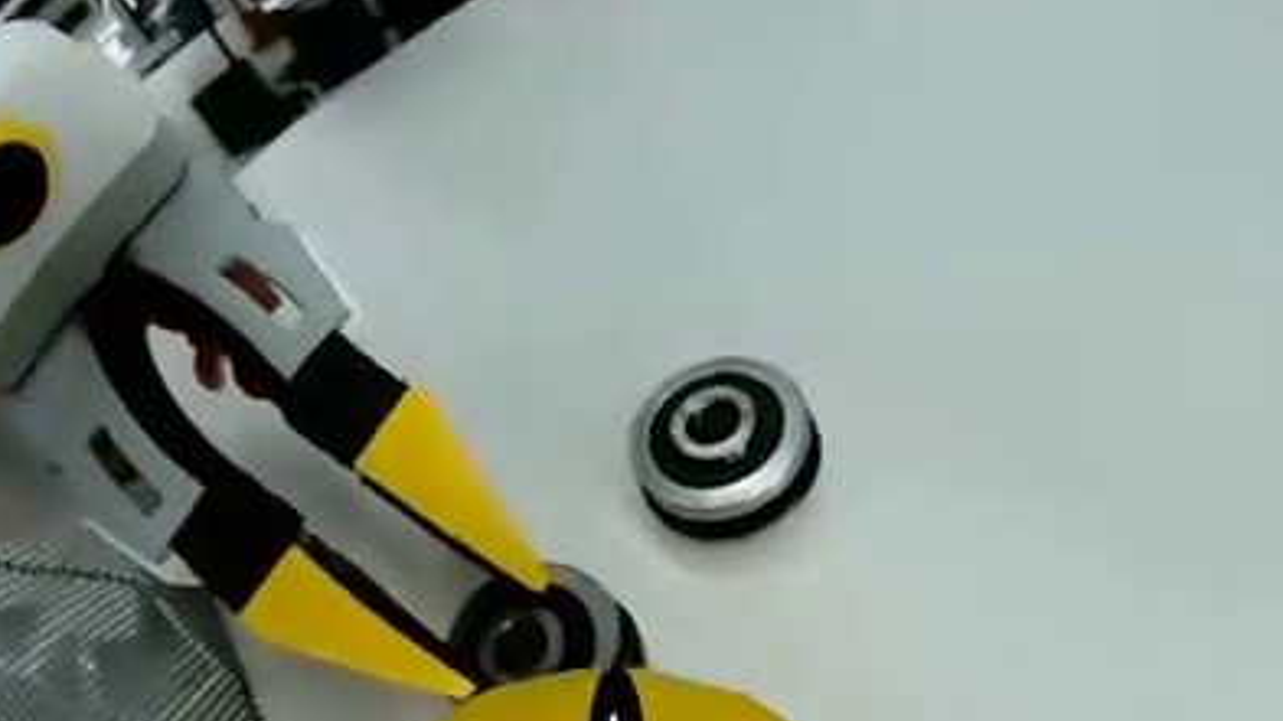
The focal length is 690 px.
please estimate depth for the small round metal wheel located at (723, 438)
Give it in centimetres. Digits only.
15.3

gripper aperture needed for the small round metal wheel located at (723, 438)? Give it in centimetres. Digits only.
4.2

